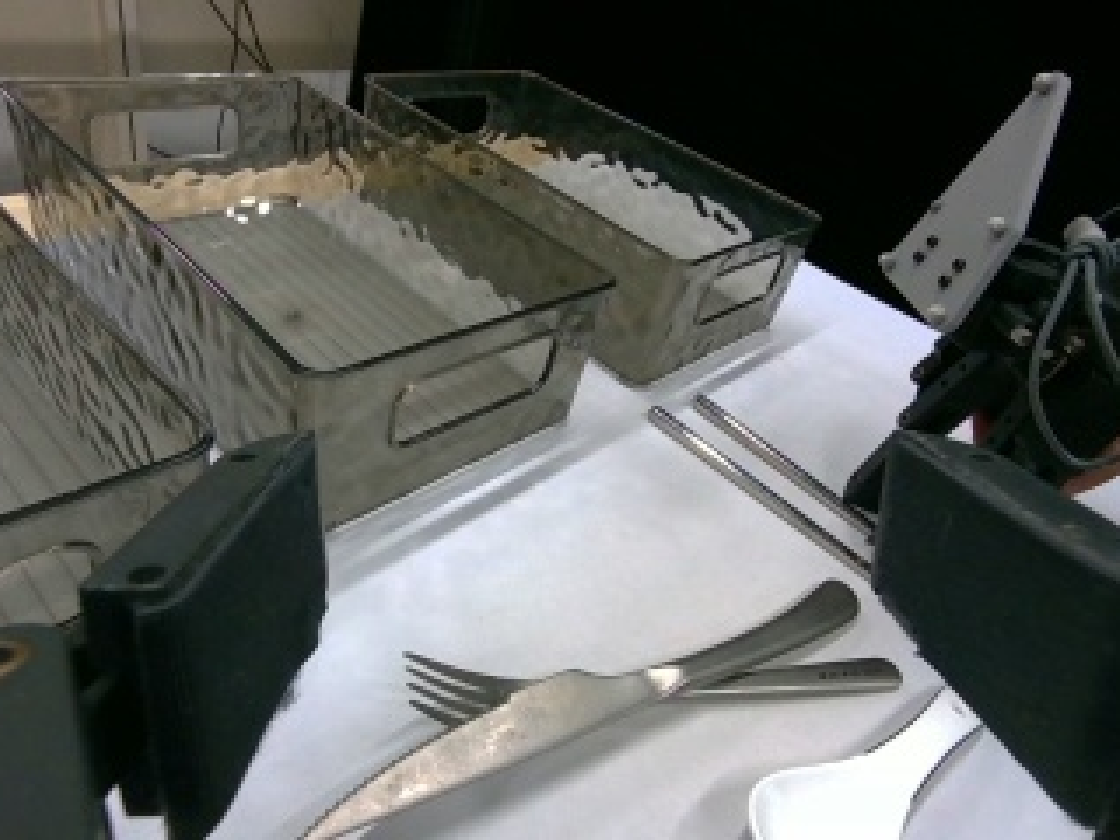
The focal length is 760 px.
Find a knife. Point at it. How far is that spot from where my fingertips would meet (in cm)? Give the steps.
Where the fingertips would meet: pixel (607, 470), depth ≈ 11.4 cm
Knife: pixel (572, 701), depth ≈ 23.3 cm
Ahead = object depth − fingertip depth = 23.3 − 11.4 = 11.9 cm
Right of the fingertips ≈ 0.0 cm
Down from the fingertips ≈ 7.9 cm
Total distance = √(ahead² + right² + down²) = √(11.9² + 0.0² + 7.9²) = 14.3 cm
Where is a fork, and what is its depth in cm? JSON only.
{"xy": [463, 691], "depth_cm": 24.3}
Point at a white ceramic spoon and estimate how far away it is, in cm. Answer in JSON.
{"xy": [838, 799], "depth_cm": 23.5}
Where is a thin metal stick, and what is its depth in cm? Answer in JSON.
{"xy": [663, 421], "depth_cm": 38.5}
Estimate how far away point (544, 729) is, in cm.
22.3
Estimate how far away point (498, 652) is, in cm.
25.8
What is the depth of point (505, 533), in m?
0.302
